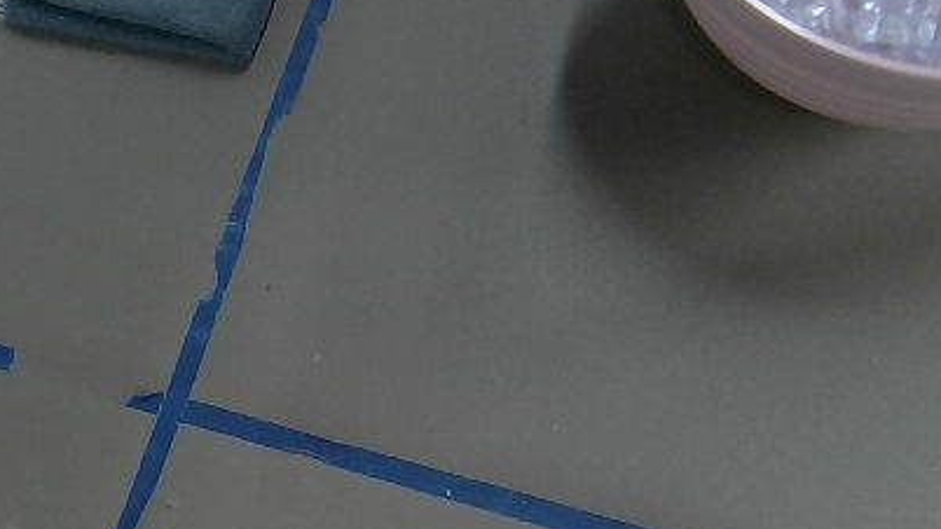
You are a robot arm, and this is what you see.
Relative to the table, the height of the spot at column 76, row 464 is 0 cm.
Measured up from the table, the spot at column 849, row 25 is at 6 cm.
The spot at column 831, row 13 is 6 cm above the table.
